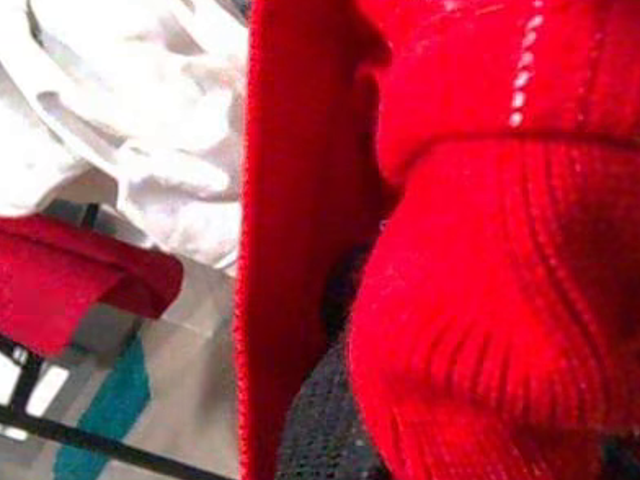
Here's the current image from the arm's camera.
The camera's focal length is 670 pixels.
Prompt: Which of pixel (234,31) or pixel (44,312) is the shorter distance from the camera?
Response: pixel (234,31)

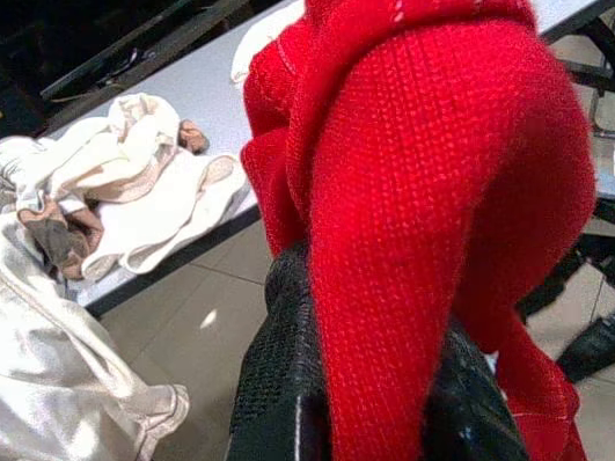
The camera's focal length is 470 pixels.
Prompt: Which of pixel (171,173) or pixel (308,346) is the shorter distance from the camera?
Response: pixel (308,346)

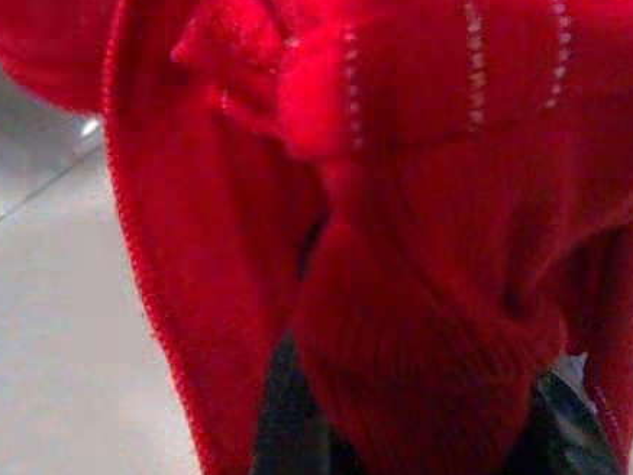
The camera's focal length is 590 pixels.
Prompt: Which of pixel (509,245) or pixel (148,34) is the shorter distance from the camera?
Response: pixel (509,245)

